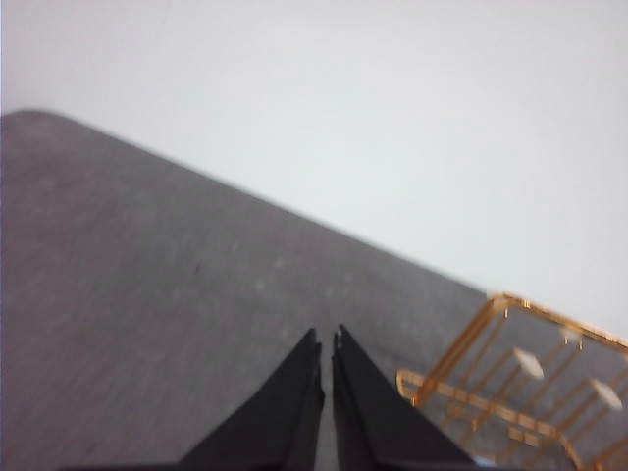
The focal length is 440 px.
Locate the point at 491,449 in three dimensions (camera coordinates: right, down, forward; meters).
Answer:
(0.176, 0.230, 0.479)

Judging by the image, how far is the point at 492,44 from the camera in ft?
2.186

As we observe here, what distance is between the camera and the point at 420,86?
0.695 meters

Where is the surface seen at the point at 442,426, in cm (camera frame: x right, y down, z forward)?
(12.3, 20.4, 47.8)

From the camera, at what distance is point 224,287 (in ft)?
1.717

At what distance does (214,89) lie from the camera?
70.3cm

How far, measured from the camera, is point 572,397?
0.652m

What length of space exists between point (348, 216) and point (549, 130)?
1.165 feet

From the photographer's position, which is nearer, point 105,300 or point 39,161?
point 105,300

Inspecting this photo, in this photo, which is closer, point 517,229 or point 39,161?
point 39,161

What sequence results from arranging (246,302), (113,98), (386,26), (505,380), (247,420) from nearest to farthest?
(247,420), (246,302), (505,380), (386,26), (113,98)

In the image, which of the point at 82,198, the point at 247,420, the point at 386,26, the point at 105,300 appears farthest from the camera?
the point at 386,26

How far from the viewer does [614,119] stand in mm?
711

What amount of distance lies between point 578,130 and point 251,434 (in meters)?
0.793

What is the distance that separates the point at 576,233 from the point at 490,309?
1.652 feet

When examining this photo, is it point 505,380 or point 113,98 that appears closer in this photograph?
point 505,380

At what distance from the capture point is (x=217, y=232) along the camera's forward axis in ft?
2.041

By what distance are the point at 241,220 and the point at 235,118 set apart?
0.563ft

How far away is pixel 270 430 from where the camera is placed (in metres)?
0.077

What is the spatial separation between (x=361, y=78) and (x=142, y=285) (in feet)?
1.461

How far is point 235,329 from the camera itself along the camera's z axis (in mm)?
469

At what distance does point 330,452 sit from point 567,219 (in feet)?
2.033

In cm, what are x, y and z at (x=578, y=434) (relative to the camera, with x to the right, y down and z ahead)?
(32.2, 25.6, 57.3)
